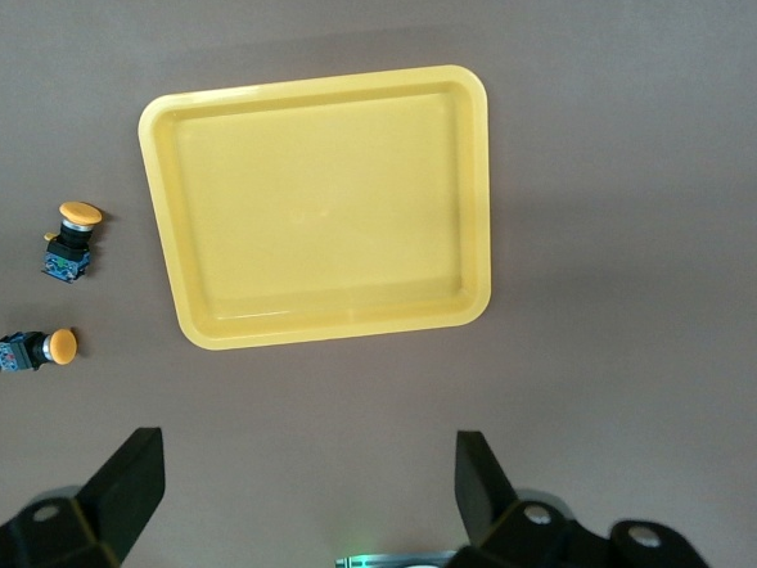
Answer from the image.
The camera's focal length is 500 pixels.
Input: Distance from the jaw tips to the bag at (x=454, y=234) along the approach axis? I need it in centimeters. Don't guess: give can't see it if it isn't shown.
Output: can't see it
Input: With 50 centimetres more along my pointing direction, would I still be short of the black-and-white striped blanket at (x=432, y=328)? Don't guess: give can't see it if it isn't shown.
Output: can't see it
